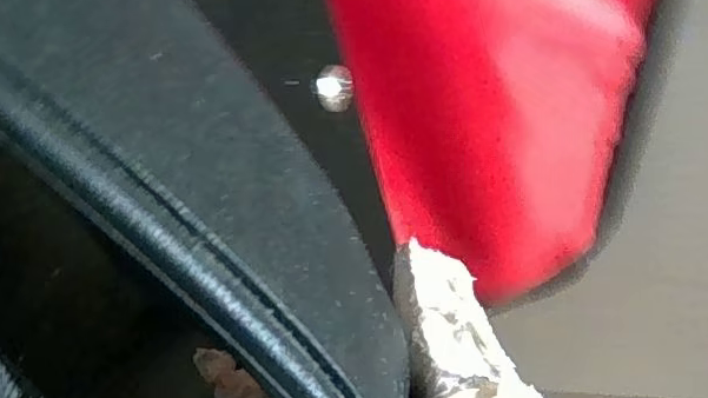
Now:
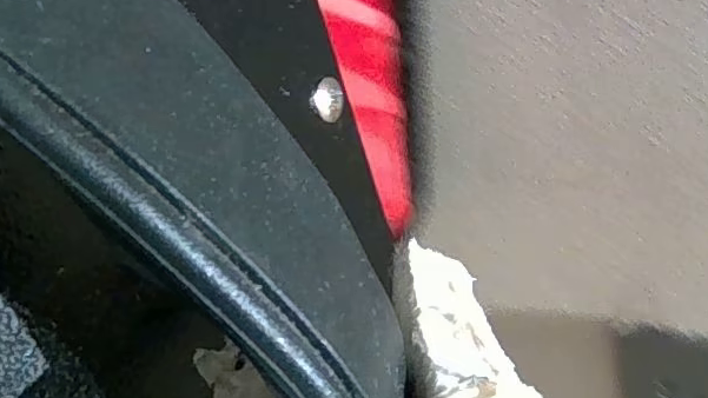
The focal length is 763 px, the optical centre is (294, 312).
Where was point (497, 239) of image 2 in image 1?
[618, 330]
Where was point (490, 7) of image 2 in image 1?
[670, 128]
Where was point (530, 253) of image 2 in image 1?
[649, 344]
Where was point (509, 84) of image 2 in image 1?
[670, 194]
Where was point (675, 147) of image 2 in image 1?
out of view
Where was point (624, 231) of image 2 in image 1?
out of view
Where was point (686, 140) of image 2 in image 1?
out of view
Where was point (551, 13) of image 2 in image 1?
out of view
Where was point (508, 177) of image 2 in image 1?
[646, 275]
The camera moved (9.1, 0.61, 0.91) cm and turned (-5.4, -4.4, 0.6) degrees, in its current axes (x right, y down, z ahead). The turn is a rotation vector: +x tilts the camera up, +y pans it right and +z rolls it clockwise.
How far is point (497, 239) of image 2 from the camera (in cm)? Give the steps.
Same point in image 1: (618, 330)
Lens distortion: small
With the camera's turn undone = (618, 330) rotated by (5.4, 4.4, -0.6) degrees = (690, 253)
Parallax in x = 690 - 497 = 193 px
Pixels from centre = 690 - 294 = 396 px
Depth = (focal length × move right - pixels from centre × move ahead) / parallax = (763 × 9.1 - 396 × 0.91) / 193 = (6943.3 - 360.36) / 193 = 6582.94 / 193 = 34.1 cm
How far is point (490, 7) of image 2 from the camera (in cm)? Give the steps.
Same point in image 1: (670, 128)
Lens distortion: small
With the camera's turn undone = (670, 128) rotated by (5.4, 4.4, -0.6) degrees = (756, 35)
Parallax in x = 756 - 490 = 266 px
Pixels from centre = 756 - 294 = 462 px
Depth = (focal length × move right - pixels from centre × move ahead) / parallax = (763 × 9.1 - 462 × 0.91) / 266 = (6943.3 - 420.42) / 266 = 6522.88 / 266 = 24.5 cm
